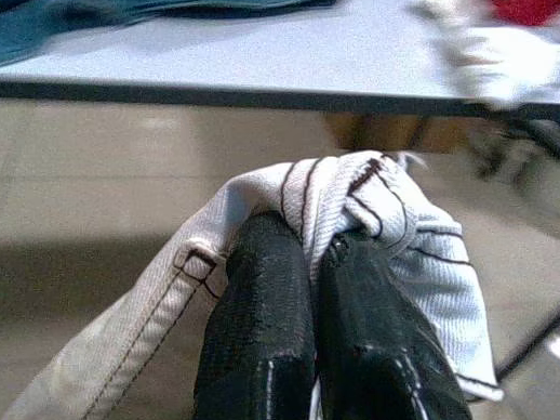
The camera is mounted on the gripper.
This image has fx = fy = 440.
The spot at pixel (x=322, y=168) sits 8.9 centimetres from the camera.
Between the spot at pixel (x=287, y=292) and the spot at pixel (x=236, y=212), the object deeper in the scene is the spot at pixel (x=236, y=212).
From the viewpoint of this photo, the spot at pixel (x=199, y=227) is 10.5 centimetres away.
